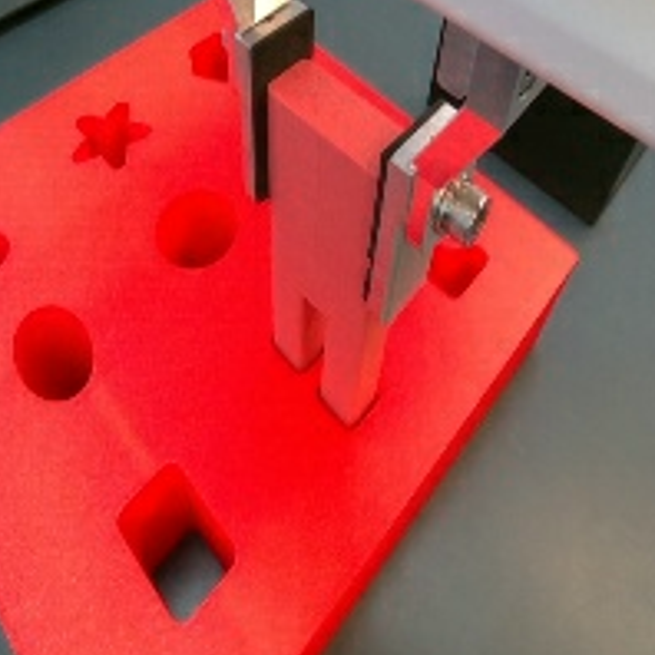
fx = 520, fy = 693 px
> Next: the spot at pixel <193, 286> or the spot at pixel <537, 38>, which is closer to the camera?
spot at pixel <537, 38>
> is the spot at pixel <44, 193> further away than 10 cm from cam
Yes.
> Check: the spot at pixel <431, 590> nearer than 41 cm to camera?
Yes.
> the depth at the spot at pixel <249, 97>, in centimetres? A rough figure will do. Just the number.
13
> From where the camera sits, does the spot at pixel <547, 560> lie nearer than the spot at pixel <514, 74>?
No.
